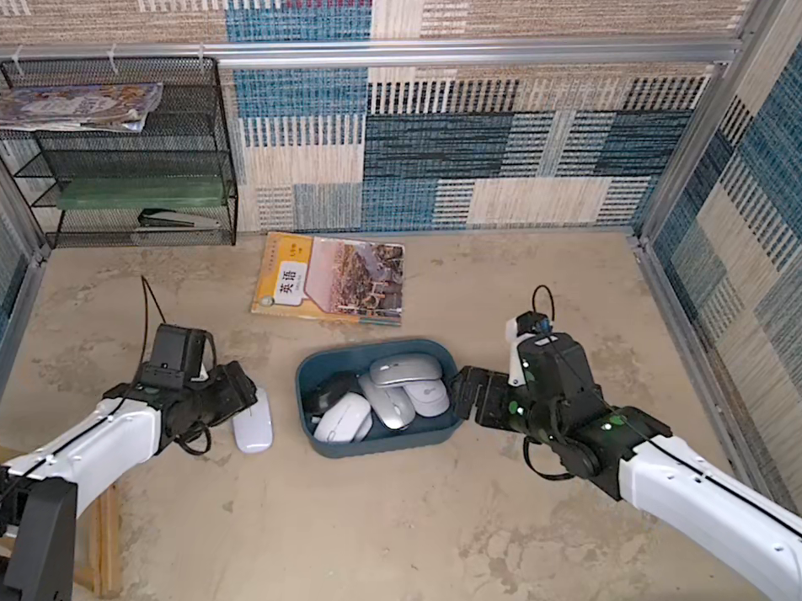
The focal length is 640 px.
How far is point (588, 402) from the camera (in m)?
0.652
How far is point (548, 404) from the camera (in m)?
0.645
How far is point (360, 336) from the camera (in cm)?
108.0
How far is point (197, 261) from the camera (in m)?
1.188
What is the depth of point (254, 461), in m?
0.948
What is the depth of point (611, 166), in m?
1.156
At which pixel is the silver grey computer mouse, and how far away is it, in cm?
(395, 370), 98.7 cm
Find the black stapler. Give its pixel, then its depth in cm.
(150, 217), 111.2 cm
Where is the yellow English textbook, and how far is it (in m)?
(346, 279), 1.145 m
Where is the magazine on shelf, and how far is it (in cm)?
(123, 106), 88.7 cm
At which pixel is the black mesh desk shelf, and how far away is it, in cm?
(91, 148), 109.4 cm
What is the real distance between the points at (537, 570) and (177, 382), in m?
0.538
